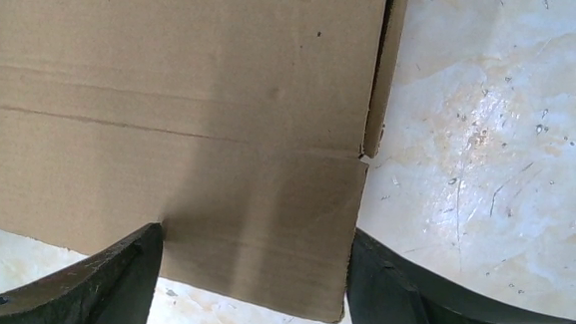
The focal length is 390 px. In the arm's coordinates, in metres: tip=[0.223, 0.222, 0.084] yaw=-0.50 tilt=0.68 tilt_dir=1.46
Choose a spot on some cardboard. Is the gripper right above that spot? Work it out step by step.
Cardboard: at (180, 84)
Going straight down, the gripper lands at: (246, 237)
Error right in the image ≈ -0.023 m
Error up in the image ≈ 0.056 m
Image right, in the arm's axes = (cos(yaw), sin(yaw)) = (cos(-0.50), sin(-0.50)) = (0.878, -0.479)
Image up, in the arm's axes = (-sin(yaw), cos(yaw)) = (0.479, 0.878)
Move = error right × image right + error up × image up = -0.023 × (0.878, -0.479) + 0.056 × (0.479, 0.878) = (0.007, 0.060) m
New position = tip + move = (0.223, 0.222) + (0.007, 0.060) = (0.230, 0.282) m
Distance to move = √(0.007² + 0.060²) = 0.060 m
Lined up (within 0.02 m)? 0.060 ≥ 0.02, so no
